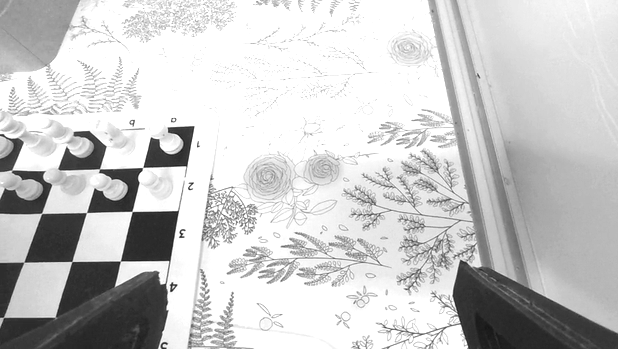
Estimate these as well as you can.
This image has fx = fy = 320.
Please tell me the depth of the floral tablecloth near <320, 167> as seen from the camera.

244mm

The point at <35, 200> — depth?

249mm

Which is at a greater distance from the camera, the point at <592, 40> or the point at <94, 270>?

The point at <94, 270>

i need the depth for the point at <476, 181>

231mm

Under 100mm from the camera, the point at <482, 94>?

No

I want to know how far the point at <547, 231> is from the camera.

231mm

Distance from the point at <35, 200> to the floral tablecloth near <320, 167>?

229mm

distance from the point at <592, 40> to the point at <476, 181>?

107mm

